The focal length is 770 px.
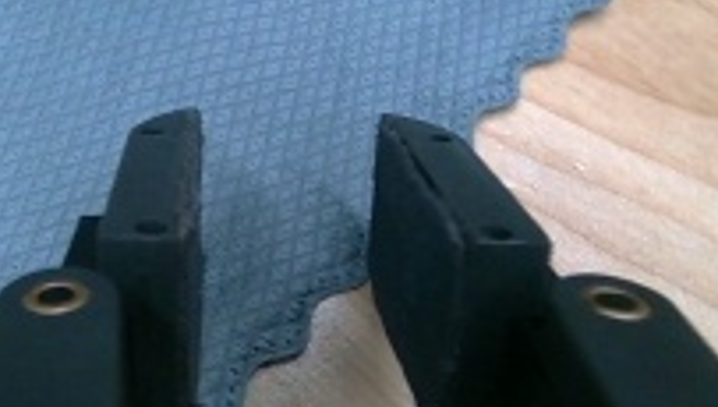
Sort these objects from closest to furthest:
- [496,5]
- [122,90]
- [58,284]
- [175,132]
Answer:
[58,284], [175,132], [122,90], [496,5]

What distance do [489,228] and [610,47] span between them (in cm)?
7.8

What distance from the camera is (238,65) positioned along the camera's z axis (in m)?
0.124

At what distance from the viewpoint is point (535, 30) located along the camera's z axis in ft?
0.455

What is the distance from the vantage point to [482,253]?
0.235 ft

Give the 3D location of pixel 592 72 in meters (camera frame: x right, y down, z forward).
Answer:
(0.038, -0.022, 0.137)

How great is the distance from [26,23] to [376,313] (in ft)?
0.247

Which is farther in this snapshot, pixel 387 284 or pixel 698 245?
pixel 698 245

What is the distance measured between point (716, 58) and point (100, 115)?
10.4cm

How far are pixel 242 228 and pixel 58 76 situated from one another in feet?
0.137

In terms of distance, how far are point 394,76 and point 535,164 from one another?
0.026 meters

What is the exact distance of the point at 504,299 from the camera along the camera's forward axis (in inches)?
2.87

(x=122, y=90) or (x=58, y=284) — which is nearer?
(x=58, y=284)

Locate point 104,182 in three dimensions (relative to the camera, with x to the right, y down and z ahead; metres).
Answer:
(-0.034, -0.003, 0.099)

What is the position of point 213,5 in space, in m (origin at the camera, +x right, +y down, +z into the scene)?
(-0.025, -0.034, 0.128)

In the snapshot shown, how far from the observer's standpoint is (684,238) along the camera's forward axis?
12.5cm

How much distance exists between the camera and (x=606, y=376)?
63 millimetres

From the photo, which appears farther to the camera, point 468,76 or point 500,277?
point 468,76

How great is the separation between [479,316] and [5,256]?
5.9 centimetres

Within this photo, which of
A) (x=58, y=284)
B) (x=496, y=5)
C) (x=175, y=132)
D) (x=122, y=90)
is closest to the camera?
(x=58, y=284)

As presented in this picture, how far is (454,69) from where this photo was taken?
131 millimetres

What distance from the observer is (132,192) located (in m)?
0.075

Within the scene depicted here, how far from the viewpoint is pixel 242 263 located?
106 mm
